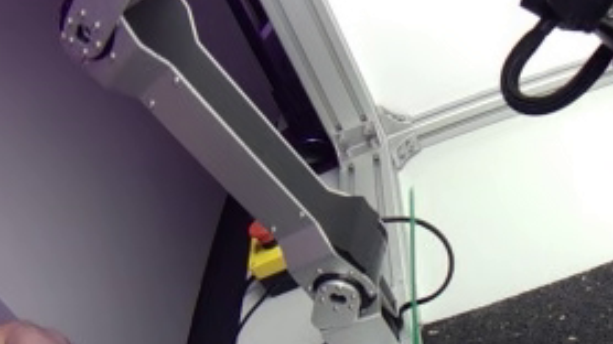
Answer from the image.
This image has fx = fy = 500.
I'd like to know which is nearer the camera: the spot at (x=517, y=232) or the spot at (x=117, y=135). Answer: spot at (x=517, y=232)
What distance separates the spot at (x=448, y=219) from the spot at (x=479, y=256)? [millimeters] Digits only. Answer: 85
What is the distance between the camera and the spot at (x=607, y=159)? [millimeters] Digits only. Answer: 538
Now find how far the spot at (x=29, y=69) is from the spot at (x=203, y=219). [millimeters] Digits only. Answer: 1061
The spot at (x=479, y=256) is less than 940 millimetres from camera, true? Return a boolean. Answer: True
Where along the depth axis is the spot at (x=203, y=219), counting from the camera? [millimeters] Digits only. Answer: 2259
Is the spot at (x=29, y=69) less than 3200 millimetres out from the lens? Return a boolean. Answer: True
Please compute the straight-line distance between the spot at (x=117, y=135) and the spot at (x=517, y=232). [millimeters] Digits only. Answer: 1690
